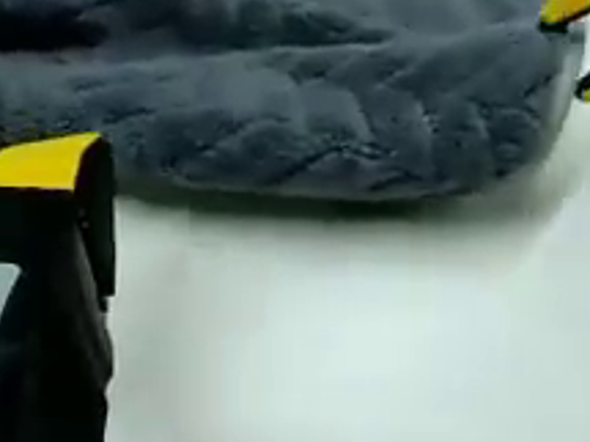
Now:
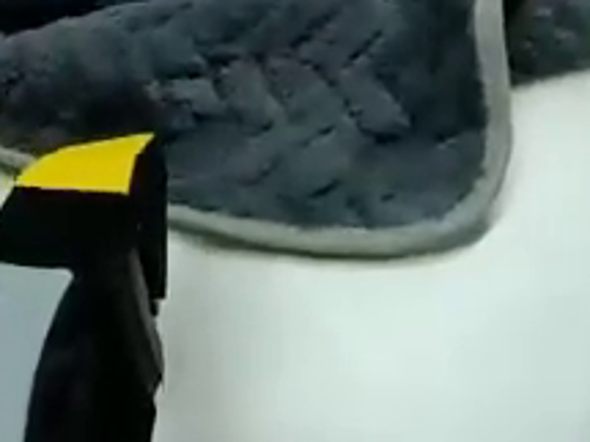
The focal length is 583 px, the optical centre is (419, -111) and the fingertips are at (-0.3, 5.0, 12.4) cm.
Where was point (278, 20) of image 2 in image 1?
[254, 37]
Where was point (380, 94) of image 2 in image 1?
[352, 112]
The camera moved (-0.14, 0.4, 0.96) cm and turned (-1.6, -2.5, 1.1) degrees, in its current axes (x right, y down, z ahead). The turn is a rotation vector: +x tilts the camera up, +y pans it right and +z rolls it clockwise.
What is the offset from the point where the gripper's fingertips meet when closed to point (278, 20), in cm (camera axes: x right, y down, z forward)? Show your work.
Match in image 1: (254, 37)
Lens distortion: small
With the camera's turn undone = (254, 37) rotated by (1.6, 2.5, -1.1) degrees = (285, 21)
Parallax in x = 285 - 278 = 7 px, too small to triangulate
Estimated depth ≈ 18.0 cm
Right of the camera ≈ -4.5 cm
Down from the camera ≈ 4.2 cm
Offset = (right, down, depth) - fingertips = (-4.5, 4.2, 18.0) - (-0.3, 5.0, 12.4) = (-4.2, -0.8, 5.6) cm
Between the fingers? no
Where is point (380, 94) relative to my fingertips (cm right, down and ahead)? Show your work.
Match in image 1: (352, 112)
Lens distortion: too large to triangulate
Estimated depth ≈ 17.2 cm
Right of the camera ≈ -1.2 cm
Down from the camera ≈ 6.3 cm
Offset = (right, down, depth) - fingertips = (-1.2, 6.3, 17.2) - (-0.3, 5.0, 12.4) = (-0.9, 1.3, 4.8) cm
Between the fingers? no
